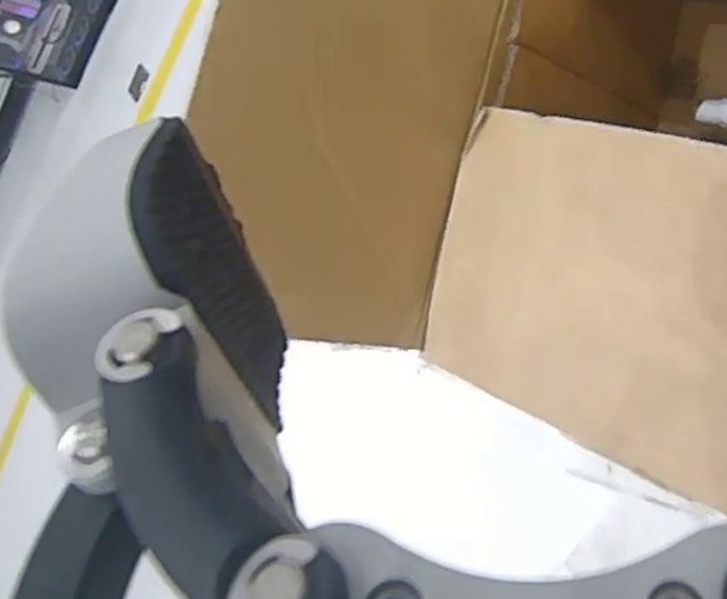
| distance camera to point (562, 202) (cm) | 26 |
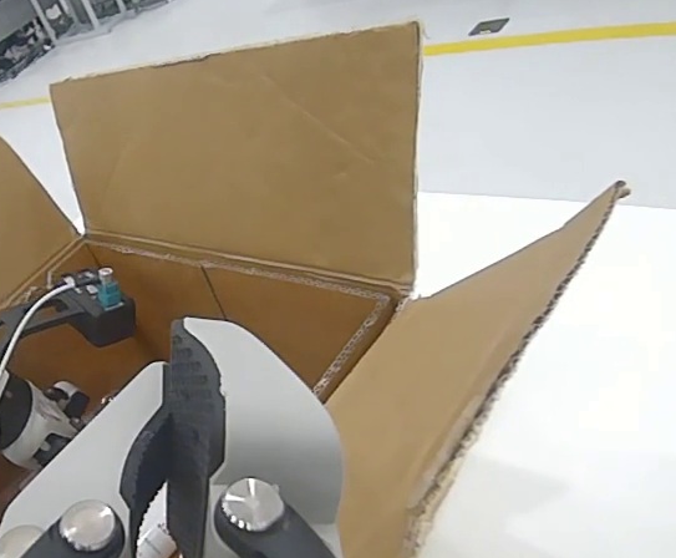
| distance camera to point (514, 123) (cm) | 198 |
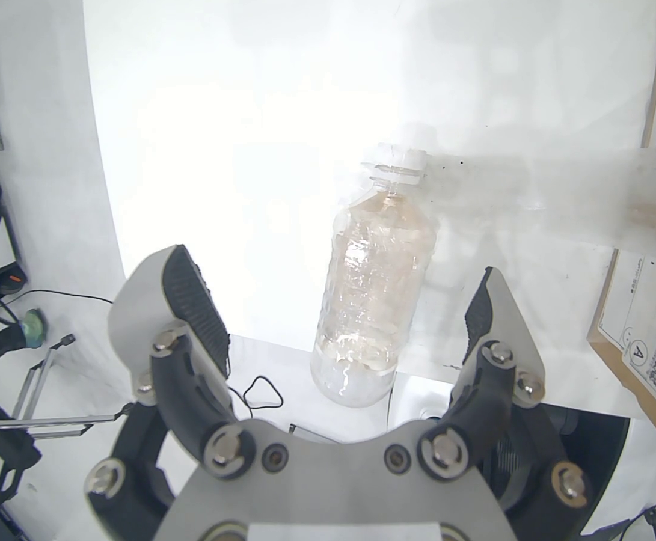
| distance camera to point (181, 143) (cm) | 24 |
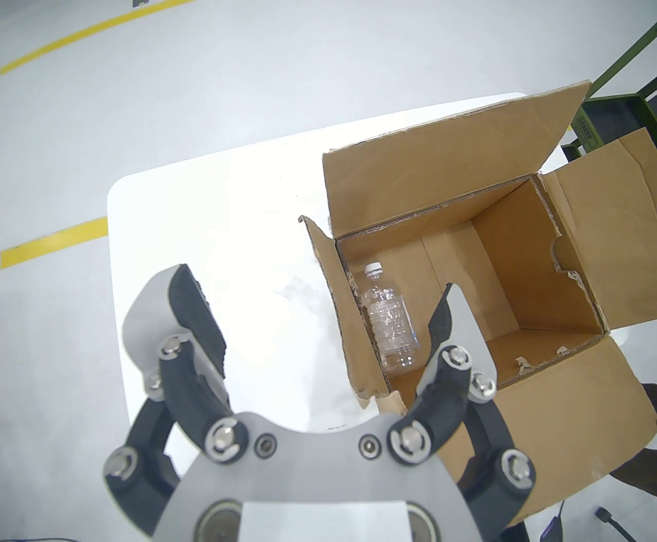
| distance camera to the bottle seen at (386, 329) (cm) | 44 |
